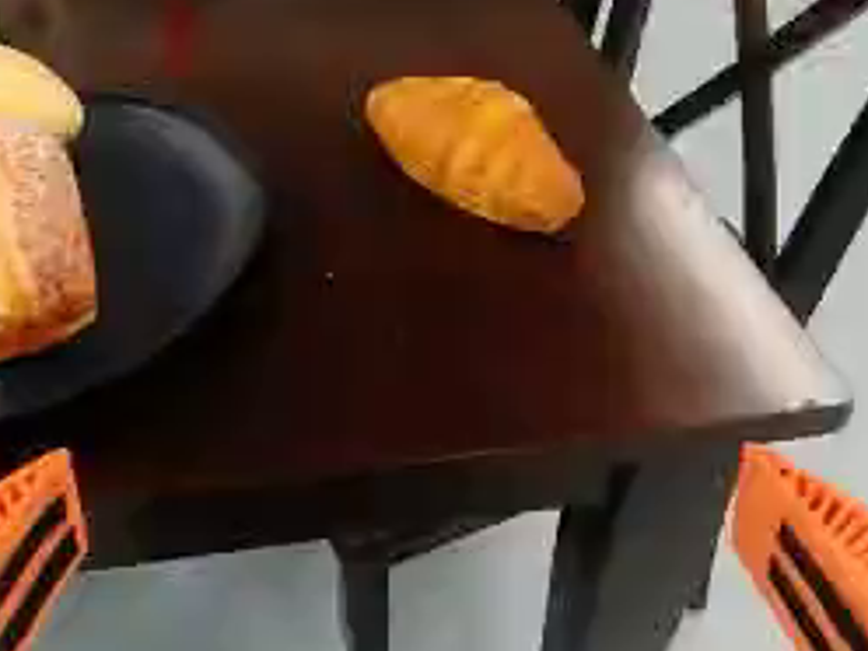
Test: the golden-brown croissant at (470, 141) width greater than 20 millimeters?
Yes
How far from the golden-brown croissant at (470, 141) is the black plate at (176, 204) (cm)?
About 14.8 centimeters
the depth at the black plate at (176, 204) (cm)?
About 41.6 centimeters
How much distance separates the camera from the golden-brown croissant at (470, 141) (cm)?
About 40.0 centimeters
